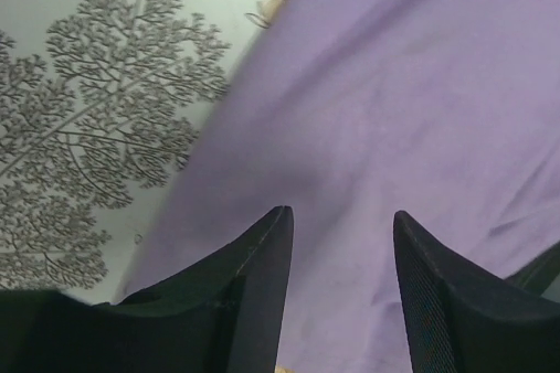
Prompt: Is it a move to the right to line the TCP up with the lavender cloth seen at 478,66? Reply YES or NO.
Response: YES

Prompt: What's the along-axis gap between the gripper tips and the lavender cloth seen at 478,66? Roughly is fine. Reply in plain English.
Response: Something like 0.09 metres.

